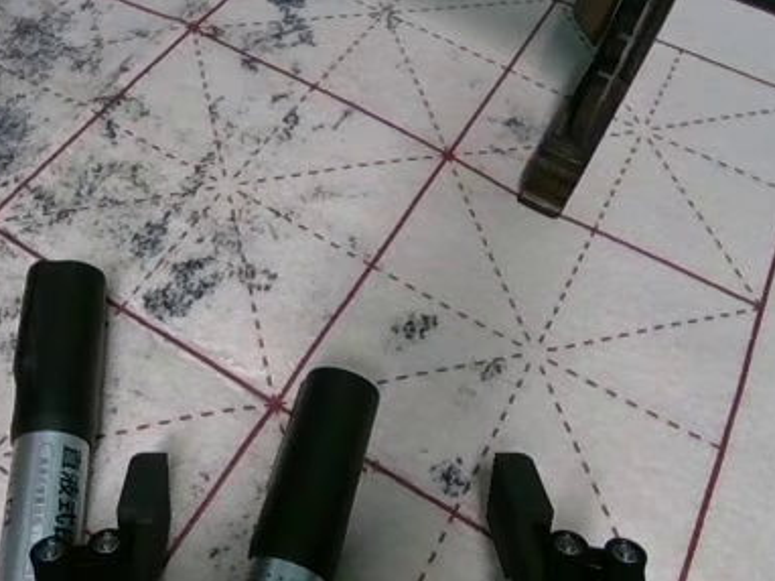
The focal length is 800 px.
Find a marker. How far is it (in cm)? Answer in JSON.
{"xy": [61, 321], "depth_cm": 19.0}
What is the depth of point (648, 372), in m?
0.21
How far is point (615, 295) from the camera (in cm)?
22.1
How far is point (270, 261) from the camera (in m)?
0.22
